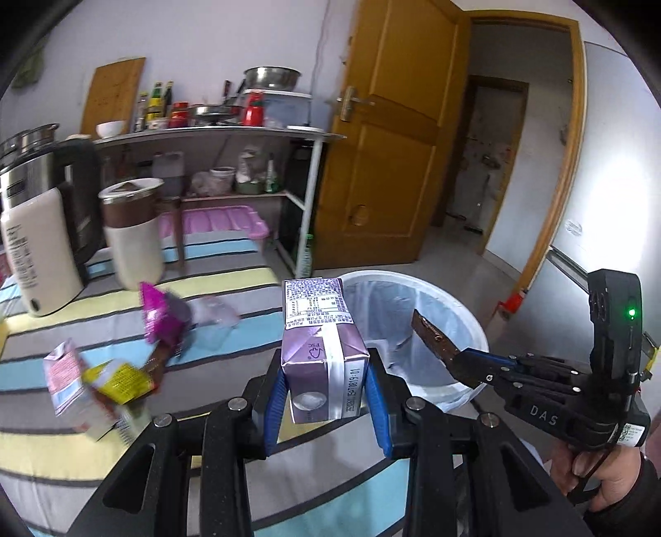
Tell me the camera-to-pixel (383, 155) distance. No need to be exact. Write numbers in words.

One hundred fifteen centimetres.

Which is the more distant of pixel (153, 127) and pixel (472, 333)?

Pixel (153, 127).

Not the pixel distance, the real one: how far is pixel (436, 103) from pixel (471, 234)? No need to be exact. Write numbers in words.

Two hundred thirty-six centimetres.

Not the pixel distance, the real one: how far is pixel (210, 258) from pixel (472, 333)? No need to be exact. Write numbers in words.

Forty-two centimetres.

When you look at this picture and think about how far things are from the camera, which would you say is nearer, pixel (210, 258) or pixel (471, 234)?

Pixel (210, 258).

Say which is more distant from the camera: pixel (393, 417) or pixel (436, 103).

Pixel (436, 103).

